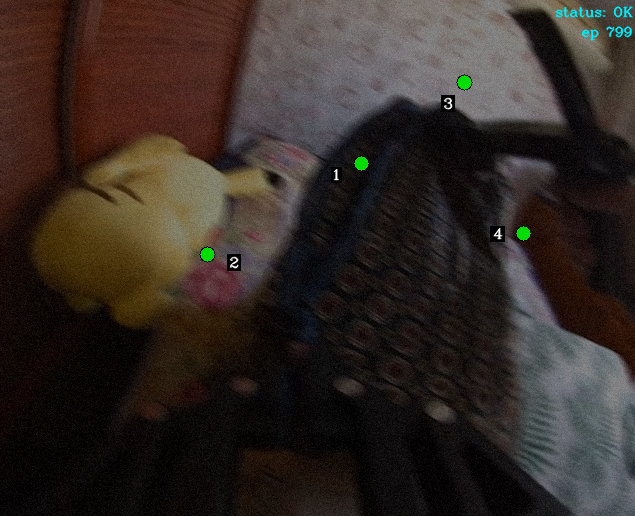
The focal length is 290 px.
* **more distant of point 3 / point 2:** point 3
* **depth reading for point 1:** 0.5 ft
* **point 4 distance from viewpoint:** 6.1 ft
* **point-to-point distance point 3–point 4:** 3.9 ft
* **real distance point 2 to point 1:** 1.5 ft
